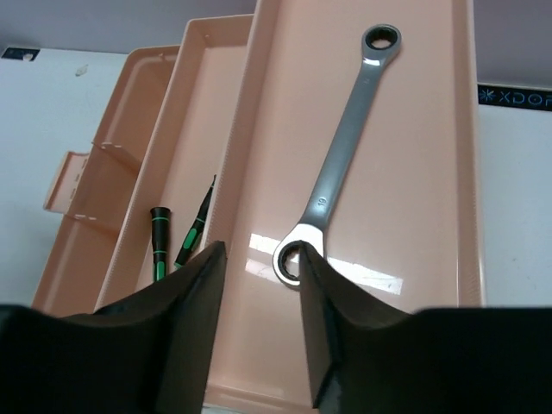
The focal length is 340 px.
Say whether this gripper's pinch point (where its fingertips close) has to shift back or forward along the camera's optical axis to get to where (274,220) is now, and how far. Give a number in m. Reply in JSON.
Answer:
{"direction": "forward", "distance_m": 0.103}

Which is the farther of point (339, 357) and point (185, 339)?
point (185, 339)

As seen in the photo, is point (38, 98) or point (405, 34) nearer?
point (405, 34)

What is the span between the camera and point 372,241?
23.1cm

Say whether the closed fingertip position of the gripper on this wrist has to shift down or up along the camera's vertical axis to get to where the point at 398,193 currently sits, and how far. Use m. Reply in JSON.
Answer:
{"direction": "up", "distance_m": 0.030}

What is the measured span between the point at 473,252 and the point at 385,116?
0.121 m

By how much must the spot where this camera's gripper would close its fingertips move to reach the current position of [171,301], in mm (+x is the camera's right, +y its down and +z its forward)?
(-20, 5, -67)

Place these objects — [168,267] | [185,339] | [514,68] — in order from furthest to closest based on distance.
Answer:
[514,68], [168,267], [185,339]

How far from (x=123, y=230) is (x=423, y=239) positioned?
0.845 feet

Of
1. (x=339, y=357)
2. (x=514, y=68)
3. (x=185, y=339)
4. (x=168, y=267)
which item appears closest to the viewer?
(x=339, y=357)

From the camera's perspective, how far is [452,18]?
0.279 m

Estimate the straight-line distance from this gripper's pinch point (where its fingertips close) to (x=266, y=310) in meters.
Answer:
0.095

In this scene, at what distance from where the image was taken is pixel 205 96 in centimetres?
39.8

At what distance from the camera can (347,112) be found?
264 millimetres

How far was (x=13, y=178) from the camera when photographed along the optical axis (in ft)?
2.028

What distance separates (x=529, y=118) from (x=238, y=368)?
0.465 meters

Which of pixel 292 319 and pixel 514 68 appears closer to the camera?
pixel 292 319

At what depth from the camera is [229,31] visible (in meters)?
0.399

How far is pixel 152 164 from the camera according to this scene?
0.349 meters

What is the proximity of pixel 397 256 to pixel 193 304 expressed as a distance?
0.535 feet

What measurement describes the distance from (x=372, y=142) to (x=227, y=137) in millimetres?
109

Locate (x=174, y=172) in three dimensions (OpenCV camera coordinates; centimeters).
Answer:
(-11.1, -4.3, 37.0)

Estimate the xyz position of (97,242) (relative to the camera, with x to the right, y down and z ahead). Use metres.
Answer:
(-0.240, 0.041, 0.451)

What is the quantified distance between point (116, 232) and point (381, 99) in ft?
1.274

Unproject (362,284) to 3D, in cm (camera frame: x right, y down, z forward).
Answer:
(5.7, 4.8, 22.3)

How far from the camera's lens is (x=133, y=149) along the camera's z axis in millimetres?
499

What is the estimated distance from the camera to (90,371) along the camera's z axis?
5.1 centimetres
